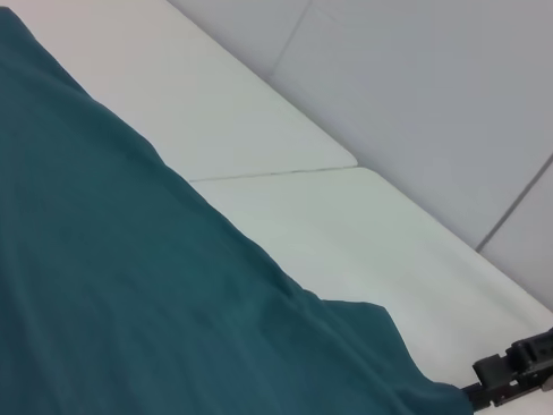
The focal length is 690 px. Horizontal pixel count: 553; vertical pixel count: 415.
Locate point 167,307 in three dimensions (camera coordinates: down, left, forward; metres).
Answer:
(0.066, 0.072, 0.450)

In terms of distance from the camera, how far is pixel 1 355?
351 mm

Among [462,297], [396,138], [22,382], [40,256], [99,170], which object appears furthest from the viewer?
[396,138]

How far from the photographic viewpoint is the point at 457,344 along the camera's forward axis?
2.050ft

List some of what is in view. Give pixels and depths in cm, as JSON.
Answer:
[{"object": "shirt", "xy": [77, 270], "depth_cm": 43.5}, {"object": "pale wall", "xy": [451, 66], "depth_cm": 85.4}]

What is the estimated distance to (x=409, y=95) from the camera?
0.888 m

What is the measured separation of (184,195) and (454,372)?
27.0 cm

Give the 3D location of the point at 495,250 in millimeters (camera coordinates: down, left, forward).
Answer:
(52, -268, 855)

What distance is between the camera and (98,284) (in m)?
0.433

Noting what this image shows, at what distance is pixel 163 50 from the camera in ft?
2.879

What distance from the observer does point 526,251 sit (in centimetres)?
83.6

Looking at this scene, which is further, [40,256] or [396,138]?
[396,138]

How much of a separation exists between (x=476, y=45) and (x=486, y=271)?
0.269 m

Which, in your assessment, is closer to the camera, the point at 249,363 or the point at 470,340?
the point at 249,363

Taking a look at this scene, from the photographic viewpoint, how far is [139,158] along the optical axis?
595mm

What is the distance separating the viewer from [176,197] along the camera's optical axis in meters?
0.576

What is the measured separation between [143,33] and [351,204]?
0.358m

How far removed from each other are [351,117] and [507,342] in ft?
1.247
